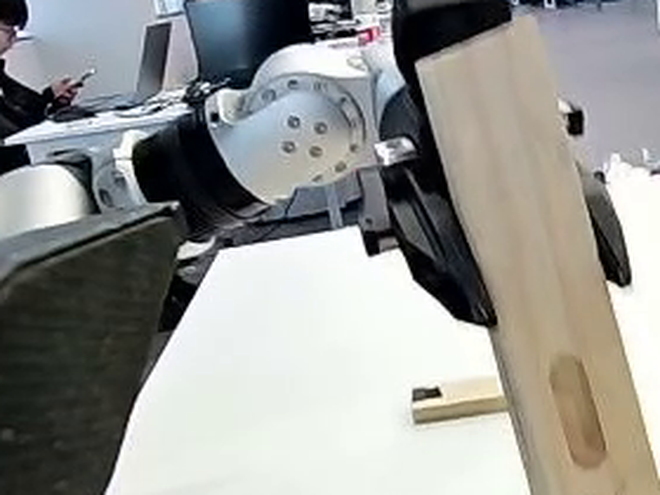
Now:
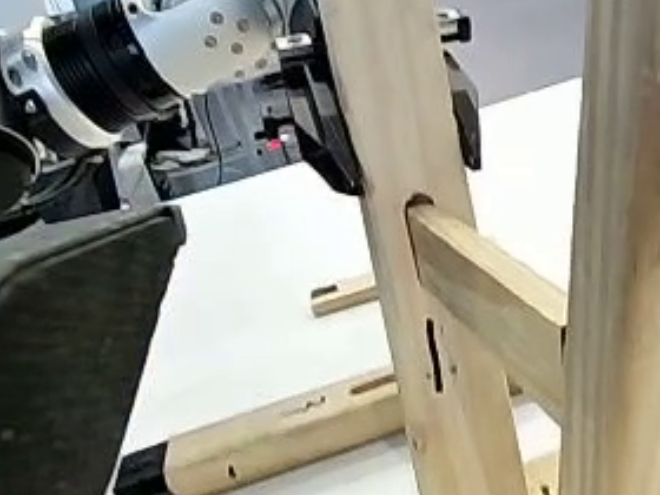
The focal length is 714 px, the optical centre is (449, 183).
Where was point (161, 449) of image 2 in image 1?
out of view
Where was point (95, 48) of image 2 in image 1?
moved
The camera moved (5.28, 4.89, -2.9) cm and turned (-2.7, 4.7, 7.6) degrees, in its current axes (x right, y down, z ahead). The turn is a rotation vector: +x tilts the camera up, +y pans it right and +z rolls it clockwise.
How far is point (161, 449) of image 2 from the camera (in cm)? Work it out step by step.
Match in image 1: out of view, so can't triangulate
Depth ≈ 36.4 cm
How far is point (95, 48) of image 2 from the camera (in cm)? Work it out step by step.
Match in image 1: it moved, so can't triangulate
Depth ≈ 35.0 cm
